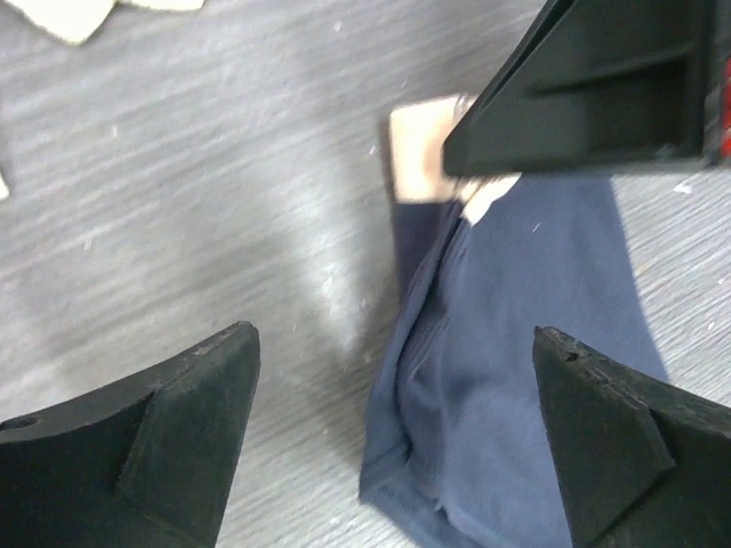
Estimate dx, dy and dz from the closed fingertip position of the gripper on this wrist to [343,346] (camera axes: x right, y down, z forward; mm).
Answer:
(-18, 11, 52)

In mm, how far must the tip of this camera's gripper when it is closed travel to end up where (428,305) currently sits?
31

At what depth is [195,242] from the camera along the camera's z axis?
0.630 ft

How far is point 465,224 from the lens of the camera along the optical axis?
16.1 centimetres

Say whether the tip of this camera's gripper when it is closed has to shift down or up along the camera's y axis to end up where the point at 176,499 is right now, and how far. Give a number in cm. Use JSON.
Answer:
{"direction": "down", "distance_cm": 2.5}

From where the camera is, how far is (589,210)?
0.222 m

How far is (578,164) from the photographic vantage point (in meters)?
0.130

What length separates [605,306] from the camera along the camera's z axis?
0.731ft

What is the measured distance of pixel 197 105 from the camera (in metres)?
0.194

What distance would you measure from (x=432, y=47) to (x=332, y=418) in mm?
163

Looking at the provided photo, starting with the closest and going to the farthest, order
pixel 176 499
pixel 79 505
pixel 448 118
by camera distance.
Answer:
pixel 79 505, pixel 176 499, pixel 448 118

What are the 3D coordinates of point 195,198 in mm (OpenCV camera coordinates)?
(-64, -29, 193)

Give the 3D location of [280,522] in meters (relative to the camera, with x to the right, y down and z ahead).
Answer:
(-0.033, 0.097, 0.194)

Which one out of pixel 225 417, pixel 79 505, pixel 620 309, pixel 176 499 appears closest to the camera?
pixel 79 505

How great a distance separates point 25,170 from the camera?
0.182 m

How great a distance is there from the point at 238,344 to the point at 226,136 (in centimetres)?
9.8

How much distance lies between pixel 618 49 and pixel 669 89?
17mm

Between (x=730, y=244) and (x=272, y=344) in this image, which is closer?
(x=272, y=344)

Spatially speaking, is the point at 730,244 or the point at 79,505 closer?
the point at 79,505

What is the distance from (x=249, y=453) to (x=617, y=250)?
18.5cm

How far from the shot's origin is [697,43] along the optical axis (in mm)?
98

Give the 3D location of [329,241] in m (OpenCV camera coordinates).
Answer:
(-0.014, -0.013, 0.201)

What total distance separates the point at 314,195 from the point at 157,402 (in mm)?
124

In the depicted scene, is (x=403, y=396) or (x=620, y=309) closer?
(x=403, y=396)

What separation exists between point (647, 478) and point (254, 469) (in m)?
0.152

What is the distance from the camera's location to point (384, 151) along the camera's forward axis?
207mm

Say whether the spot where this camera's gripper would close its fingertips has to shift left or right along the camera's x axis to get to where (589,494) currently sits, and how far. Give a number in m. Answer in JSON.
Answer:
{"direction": "right", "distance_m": 0.039}
